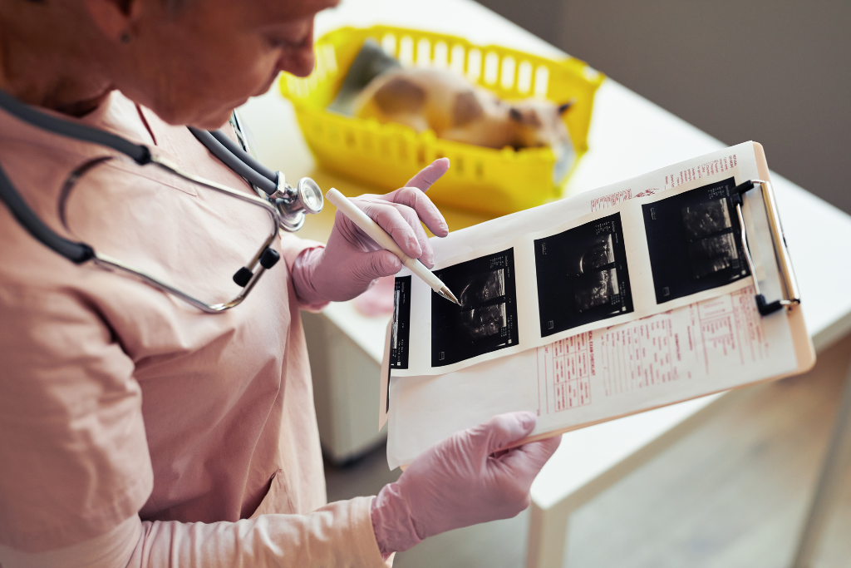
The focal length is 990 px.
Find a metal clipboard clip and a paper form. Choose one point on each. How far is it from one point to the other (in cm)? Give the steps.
Metal clipboard clip: at (778, 246), depth ≈ 64.5 cm
Paper form: at (607, 352), depth ≈ 67.4 cm
Difference in the image plane ≈ 12.8 cm
Depth difference = 67.4 − 64.5 = 2.9 cm
Total distance = √(difference in the image plane² + depth difference²) = √(12.8² + 2.9²) = 13.1 cm
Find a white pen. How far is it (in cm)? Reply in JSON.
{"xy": [388, 242], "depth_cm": 76.8}
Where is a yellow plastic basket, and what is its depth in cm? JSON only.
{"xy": [418, 150], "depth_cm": 114.1}
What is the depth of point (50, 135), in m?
0.60
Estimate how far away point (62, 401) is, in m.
0.59
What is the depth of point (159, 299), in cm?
63.3
